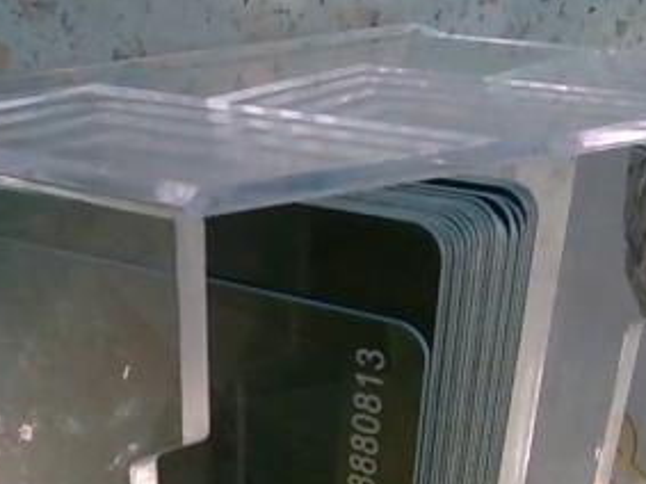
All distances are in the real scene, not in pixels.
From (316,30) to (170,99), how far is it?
3.9cm

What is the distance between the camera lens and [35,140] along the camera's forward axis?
3.48 inches

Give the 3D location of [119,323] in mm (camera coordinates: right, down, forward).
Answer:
(-19, 8, 84)

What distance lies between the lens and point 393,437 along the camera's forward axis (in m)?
0.080

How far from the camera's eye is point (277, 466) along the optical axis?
0.085 m

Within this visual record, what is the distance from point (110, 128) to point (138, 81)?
1.07 inches

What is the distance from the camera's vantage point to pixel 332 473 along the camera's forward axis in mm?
83

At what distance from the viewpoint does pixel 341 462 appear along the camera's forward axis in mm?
82

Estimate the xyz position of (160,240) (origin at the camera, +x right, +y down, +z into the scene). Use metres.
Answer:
(-0.014, 0.000, 0.078)

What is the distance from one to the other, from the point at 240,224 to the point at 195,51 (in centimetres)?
5.0

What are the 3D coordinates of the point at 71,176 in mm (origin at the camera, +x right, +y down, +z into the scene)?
(-22, -6, 77)

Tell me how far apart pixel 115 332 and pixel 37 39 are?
4.2 cm

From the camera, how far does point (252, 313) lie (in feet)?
0.266

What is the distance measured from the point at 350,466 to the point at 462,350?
0.015 meters

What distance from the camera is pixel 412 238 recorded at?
74mm

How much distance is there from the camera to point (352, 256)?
0.250 feet

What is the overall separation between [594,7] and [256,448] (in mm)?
130

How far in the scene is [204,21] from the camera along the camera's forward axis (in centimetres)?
12.2
